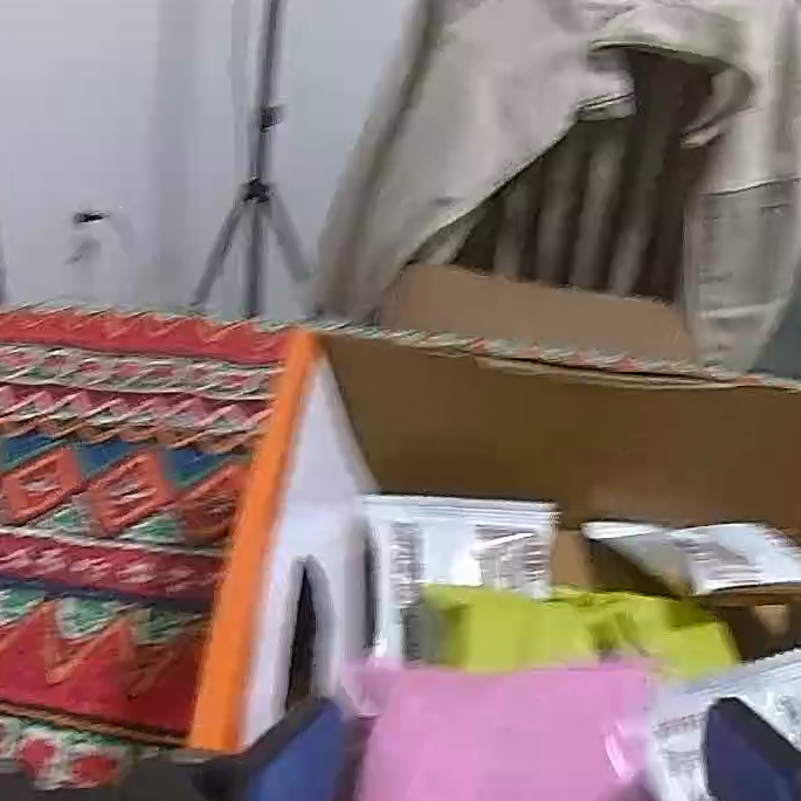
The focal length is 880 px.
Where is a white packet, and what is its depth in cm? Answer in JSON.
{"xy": [449, 541], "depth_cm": 27.3}
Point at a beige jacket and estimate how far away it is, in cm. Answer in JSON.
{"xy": [520, 20], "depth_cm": 90.5}
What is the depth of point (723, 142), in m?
0.992
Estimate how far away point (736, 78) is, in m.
0.943
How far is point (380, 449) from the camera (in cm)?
29.9
